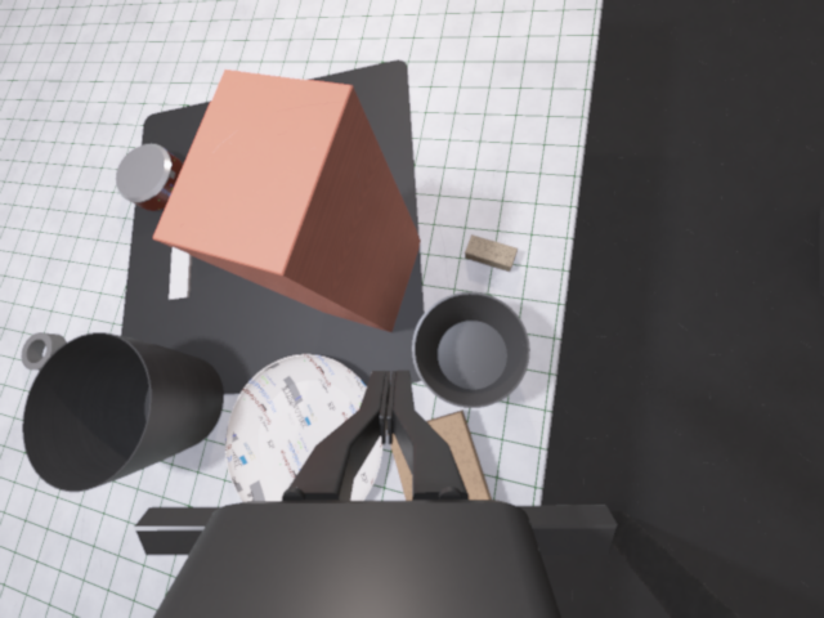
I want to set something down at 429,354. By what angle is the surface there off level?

~80 degrees

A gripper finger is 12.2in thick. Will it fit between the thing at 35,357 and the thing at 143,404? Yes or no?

No

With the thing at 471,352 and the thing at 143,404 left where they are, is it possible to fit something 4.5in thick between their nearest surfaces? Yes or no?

Yes

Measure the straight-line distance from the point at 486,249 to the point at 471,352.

~4.4in

